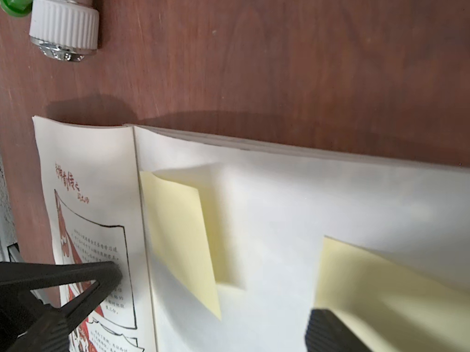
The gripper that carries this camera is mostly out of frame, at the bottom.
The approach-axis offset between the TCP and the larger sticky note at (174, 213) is 7.1 cm.
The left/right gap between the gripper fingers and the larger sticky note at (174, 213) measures 1.0 cm left.
